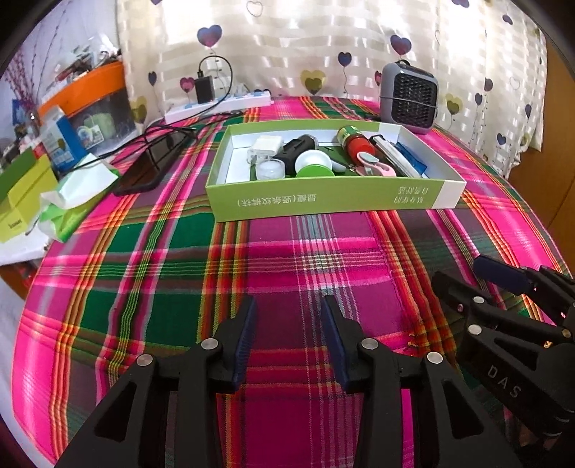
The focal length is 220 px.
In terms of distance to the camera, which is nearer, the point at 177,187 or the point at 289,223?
the point at 289,223

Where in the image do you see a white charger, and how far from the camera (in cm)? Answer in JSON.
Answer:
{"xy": [267, 145], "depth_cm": 22.3}

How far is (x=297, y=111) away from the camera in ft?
1.278

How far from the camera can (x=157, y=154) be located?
26.3 centimetres

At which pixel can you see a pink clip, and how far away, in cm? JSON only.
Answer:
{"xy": [374, 166], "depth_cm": 19.0}

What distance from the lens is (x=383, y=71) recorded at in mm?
270

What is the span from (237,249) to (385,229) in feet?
0.383

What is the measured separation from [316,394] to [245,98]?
1.697ft

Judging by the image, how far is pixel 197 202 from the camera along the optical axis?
193mm

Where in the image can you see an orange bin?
(90, 90)

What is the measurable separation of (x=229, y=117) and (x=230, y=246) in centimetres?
34.0

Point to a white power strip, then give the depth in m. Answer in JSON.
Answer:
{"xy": [219, 106], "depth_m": 0.409}

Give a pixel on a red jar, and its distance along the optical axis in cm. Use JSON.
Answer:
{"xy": [354, 141], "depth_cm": 21.5}

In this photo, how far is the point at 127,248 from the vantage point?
0.160 metres

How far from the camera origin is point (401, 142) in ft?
0.853

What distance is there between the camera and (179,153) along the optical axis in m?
0.270

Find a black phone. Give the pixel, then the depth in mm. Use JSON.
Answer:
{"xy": [151, 166], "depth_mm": 241}

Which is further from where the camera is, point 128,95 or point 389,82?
point 128,95

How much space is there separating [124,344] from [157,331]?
2.9 cm

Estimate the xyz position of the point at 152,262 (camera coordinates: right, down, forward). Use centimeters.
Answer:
(-10.5, 1.4, 15.0)

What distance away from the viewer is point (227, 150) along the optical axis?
0.745ft

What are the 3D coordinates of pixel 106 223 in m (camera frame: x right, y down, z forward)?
(-0.200, -0.024, 0.184)

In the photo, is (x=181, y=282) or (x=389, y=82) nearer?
(x=181, y=282)
